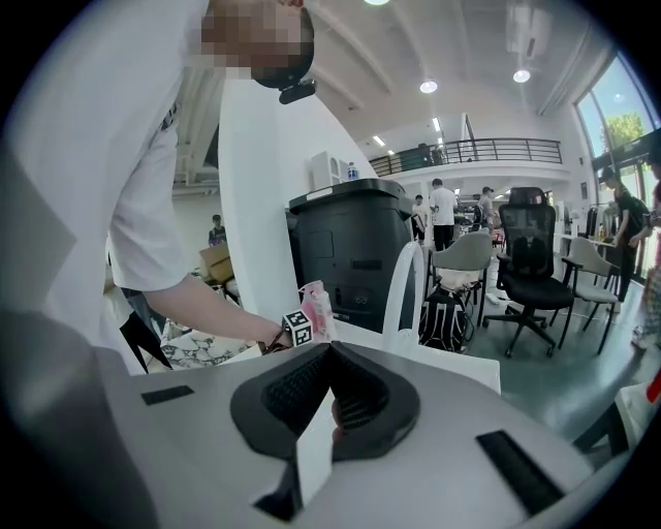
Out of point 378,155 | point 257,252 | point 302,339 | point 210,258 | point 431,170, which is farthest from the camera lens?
point 378,155

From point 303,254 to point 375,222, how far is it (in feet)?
1.300

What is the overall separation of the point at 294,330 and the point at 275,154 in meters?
0.762

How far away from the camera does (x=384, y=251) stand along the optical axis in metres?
0.577

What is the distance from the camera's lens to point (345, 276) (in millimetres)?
669

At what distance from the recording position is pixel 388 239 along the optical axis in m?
0.569

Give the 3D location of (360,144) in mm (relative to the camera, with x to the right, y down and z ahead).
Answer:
(1255, -5218, 5630)

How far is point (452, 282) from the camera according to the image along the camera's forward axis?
0.977 m

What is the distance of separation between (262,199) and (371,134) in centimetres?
716.9

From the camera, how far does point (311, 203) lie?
62.4cm

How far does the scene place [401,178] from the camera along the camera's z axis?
16.476ft

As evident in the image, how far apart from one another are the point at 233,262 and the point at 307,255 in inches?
14.23

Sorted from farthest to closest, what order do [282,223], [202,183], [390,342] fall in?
[202,183], [282,223], [390,342]

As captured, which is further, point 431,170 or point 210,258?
point 431,170

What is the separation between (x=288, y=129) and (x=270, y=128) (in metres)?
1.409

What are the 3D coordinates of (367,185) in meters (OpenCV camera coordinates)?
(0.122, -0.277, 0.495)

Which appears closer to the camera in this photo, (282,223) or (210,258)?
(282,223)

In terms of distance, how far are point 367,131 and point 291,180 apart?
6030 millimetres

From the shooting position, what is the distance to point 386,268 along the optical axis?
0.584 metres

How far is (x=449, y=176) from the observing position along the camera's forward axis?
13.391 feet

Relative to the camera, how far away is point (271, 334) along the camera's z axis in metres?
0.377

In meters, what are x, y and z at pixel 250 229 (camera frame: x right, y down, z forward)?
(-0.332, -0.148, 0.588)

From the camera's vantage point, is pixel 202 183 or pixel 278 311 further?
pixel 202 183
